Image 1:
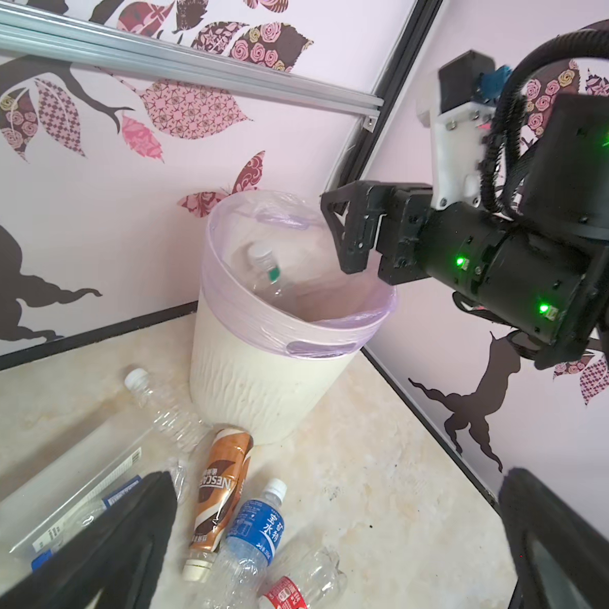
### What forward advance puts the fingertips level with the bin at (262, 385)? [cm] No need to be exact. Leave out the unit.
28

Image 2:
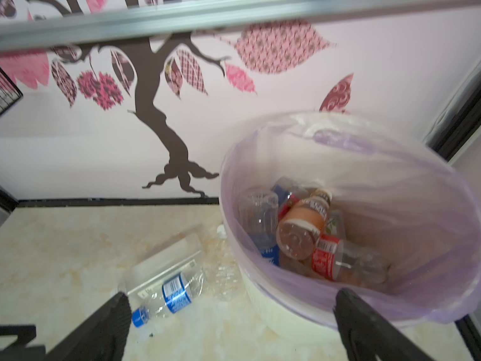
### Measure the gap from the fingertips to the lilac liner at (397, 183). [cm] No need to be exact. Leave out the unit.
31

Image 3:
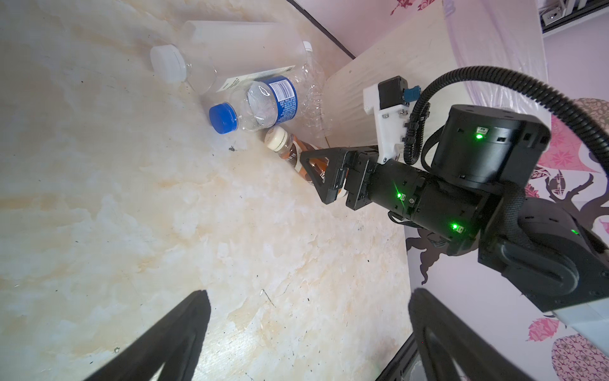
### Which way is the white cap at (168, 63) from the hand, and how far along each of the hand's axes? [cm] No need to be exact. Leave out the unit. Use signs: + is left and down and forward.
[13, -9, 16]

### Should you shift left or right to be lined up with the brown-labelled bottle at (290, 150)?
left

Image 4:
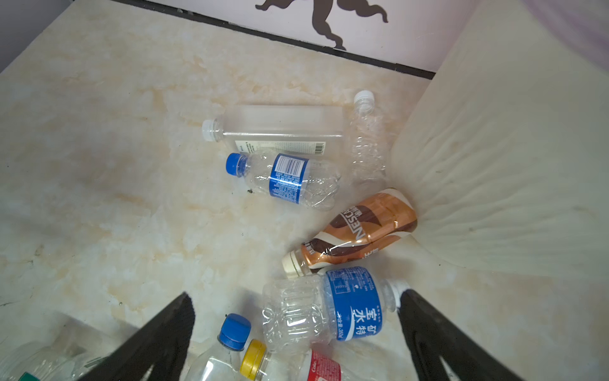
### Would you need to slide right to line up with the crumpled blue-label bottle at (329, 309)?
yes

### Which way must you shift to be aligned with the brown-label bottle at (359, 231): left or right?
right

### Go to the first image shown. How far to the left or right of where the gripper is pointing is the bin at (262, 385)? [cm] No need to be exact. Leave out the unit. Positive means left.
9

